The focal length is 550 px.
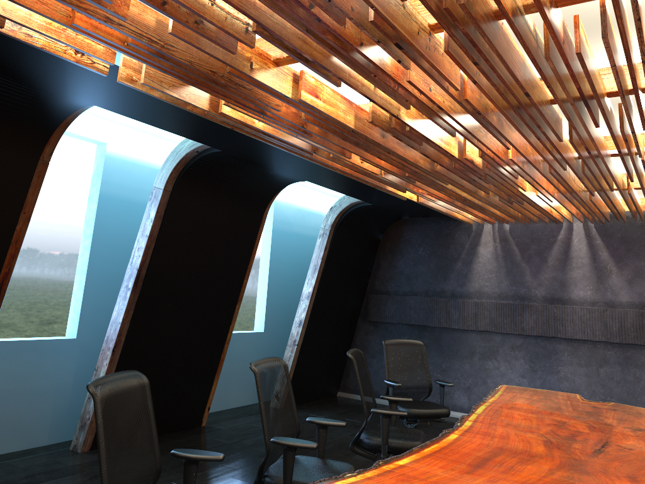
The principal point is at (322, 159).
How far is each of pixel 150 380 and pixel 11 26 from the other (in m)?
4.44

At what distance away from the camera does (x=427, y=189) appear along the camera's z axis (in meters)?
6.37

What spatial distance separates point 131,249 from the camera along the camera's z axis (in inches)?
267

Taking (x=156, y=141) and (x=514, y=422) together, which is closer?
(x=514, y=422)

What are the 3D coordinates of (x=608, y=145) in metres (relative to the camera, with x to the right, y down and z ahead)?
(2.63, -0.13, 5.08)

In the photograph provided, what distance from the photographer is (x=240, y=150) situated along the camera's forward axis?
18.2 feet

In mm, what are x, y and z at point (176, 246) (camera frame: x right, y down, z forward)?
(-1592, 952, 6005)

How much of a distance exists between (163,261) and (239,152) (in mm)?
1469

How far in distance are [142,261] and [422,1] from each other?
4.43 m

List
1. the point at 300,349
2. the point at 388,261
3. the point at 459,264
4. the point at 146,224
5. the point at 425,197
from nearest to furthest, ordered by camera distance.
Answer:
1. the point at 146,224
2. the point at 425,197
3. the point at 300,349
4. the point at 459,264
5. the point at 388,261

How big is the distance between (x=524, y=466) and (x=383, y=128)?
230cm

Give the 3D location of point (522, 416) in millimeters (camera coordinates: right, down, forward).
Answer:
(1641, 2109, 4533)

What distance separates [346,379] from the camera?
9516mm

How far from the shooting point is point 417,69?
10.8 feet

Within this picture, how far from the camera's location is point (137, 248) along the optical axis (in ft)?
18.9

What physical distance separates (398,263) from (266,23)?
24.4 ft

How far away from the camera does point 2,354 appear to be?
5422 mm

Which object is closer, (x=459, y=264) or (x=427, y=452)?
(x=427, y=452)

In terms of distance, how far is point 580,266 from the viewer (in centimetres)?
796

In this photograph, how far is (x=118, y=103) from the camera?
14.1 feet

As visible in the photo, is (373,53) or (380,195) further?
(380,195)

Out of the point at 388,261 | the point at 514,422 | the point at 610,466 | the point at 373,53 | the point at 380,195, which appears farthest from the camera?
the point at 388,261

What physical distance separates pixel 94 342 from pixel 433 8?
564 centimetres
